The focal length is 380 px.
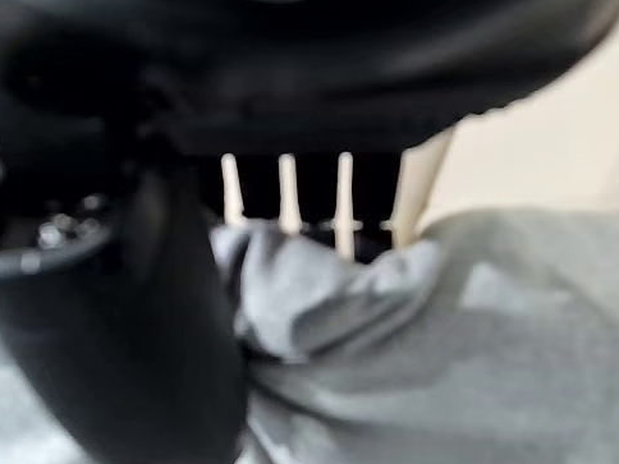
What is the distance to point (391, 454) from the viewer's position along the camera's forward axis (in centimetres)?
11.6

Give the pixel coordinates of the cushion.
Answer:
(439, 354)

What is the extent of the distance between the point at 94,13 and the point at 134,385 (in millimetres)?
61

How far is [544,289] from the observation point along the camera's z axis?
119mm

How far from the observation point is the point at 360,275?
0.10 metres

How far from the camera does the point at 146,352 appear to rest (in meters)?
0.07

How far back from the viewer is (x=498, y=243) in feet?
0.38

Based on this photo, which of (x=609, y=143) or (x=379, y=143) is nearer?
(x=379, y=143)

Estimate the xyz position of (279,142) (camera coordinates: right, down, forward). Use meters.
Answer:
(-0.006, -0.017, 0.072)

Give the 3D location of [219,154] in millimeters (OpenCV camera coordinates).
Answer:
(-17, -15, 73)

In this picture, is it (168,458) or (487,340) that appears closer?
(168,458)

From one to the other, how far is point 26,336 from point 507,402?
12.1 centimetres

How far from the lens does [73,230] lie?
6.3cm

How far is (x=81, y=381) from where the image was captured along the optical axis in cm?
6.7

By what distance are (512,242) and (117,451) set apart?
0.381ft

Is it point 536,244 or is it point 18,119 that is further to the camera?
point 536,244

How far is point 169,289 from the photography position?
69 mm

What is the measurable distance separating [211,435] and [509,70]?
0.312ft
